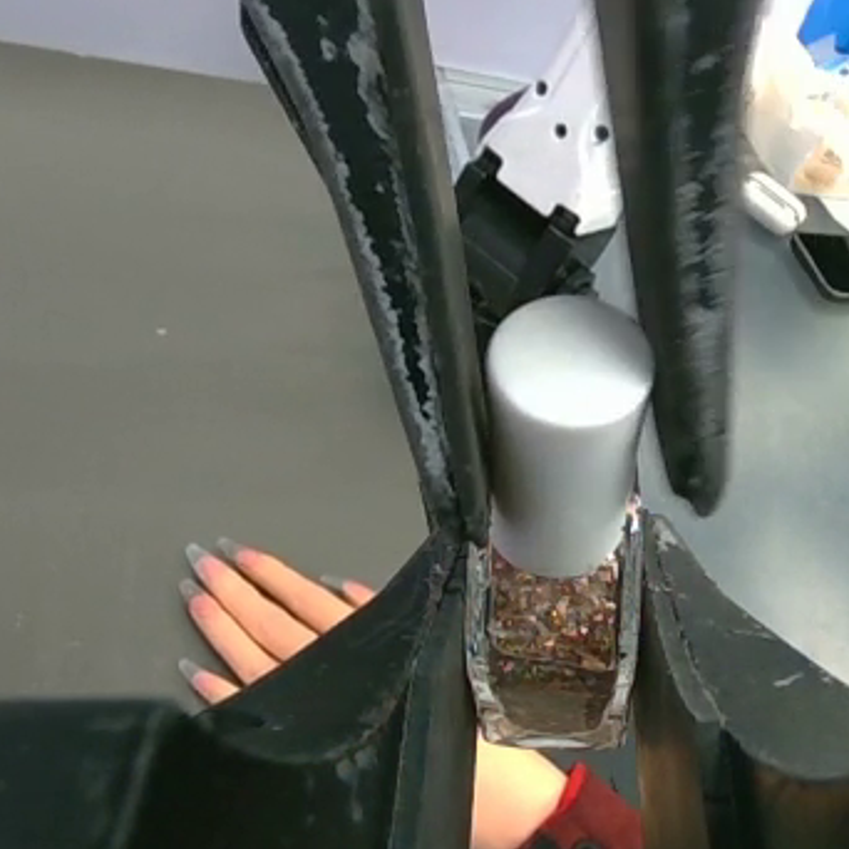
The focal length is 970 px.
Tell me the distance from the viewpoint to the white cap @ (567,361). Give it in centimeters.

The scene depth at the white cap @ (567,361) is 9.3 cm.

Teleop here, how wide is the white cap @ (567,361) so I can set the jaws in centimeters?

The true width of the white cap @ (567,361) is 1.4 cm.

